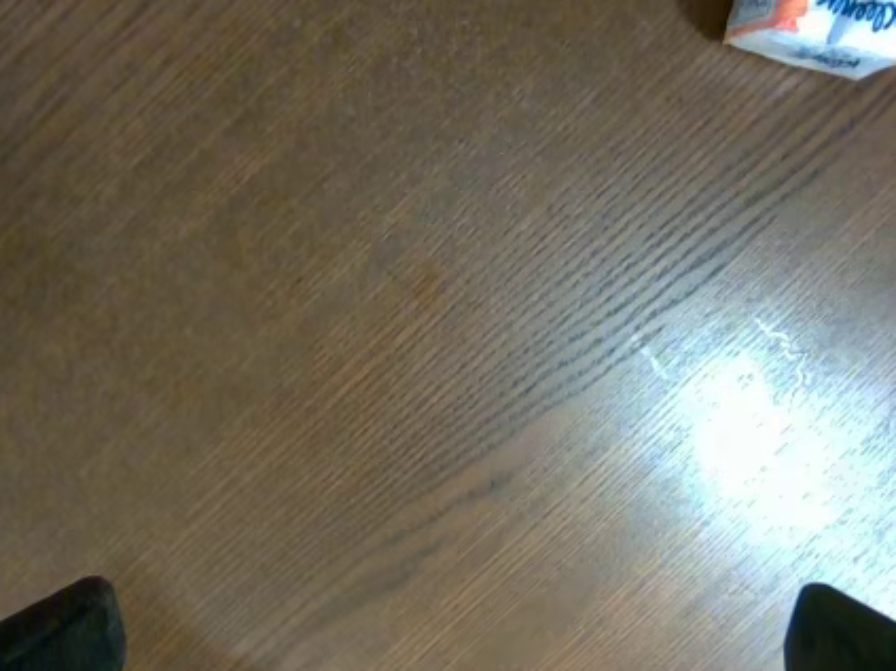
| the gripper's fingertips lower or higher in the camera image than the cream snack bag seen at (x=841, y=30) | Lower. |
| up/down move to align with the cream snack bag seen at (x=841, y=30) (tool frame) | 7.8 centimeters up. |
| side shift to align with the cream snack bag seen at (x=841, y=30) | 11.6 centimeters to the right. |
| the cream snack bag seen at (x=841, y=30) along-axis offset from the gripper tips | 15.6 centimeters. |
